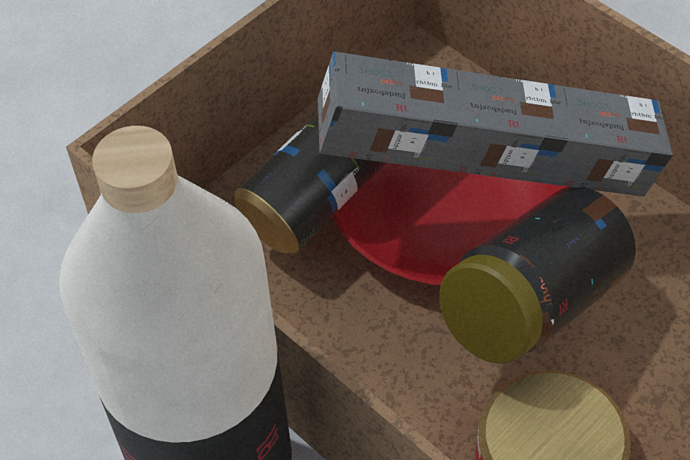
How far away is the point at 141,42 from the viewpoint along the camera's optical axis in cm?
93.3

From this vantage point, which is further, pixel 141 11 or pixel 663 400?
pixel 141 11

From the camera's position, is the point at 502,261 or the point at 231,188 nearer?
the point at 502,261

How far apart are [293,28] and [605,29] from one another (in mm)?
199

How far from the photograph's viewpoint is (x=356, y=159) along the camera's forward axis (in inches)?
30.16

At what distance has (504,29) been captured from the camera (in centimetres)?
85.8

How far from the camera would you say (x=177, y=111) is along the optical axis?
775mm

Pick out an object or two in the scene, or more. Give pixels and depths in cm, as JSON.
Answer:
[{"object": "bottle", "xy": [174, 312], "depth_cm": 50.4}, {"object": "jar", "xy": [537, 274], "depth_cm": 66.9}]

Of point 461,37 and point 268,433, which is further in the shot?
point 461,37

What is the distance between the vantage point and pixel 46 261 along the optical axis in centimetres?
82.3

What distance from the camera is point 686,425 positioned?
741mm

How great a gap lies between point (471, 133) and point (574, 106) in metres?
0.07

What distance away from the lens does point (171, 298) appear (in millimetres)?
501

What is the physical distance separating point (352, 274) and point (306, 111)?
14.1 cm

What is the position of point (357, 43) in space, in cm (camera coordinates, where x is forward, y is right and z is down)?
(89.0, 0.9, -13.2)

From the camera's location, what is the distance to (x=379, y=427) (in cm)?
63.4

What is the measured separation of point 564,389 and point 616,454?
4.8 centimetres

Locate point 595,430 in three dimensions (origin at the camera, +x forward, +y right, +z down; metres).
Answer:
(0.702, 0.140, 0.112)
